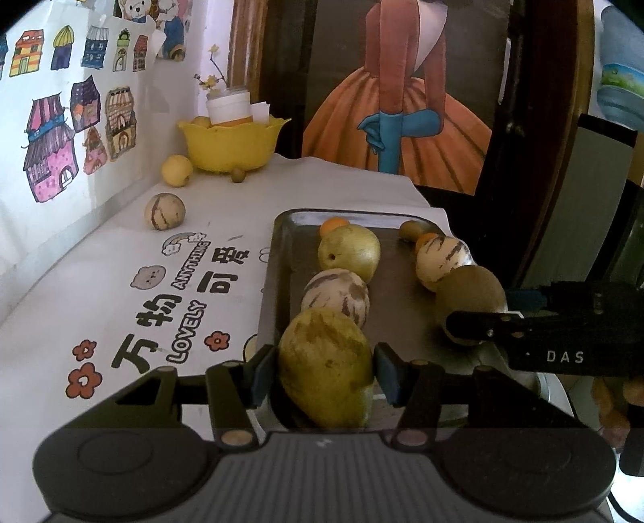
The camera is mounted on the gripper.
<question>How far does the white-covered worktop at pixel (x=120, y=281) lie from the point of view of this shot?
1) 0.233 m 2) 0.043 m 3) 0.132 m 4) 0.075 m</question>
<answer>1</answer>
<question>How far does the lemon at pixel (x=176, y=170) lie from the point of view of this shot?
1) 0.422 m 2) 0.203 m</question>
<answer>1</answer>
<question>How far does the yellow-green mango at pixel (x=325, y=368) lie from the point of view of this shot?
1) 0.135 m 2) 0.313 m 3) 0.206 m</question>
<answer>1</answer>
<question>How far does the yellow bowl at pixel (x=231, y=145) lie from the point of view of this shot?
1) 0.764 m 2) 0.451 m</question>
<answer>2</answer>
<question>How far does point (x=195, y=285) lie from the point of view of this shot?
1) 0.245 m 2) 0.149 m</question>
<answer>1</answer>
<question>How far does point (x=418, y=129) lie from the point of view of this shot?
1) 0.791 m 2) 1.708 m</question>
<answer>1</answer>
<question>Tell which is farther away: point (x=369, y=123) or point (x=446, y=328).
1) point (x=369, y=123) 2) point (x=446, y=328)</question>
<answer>1</answer>
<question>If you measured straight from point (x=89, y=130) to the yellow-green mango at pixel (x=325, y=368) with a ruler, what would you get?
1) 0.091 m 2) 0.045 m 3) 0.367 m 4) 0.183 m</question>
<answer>3</answer>
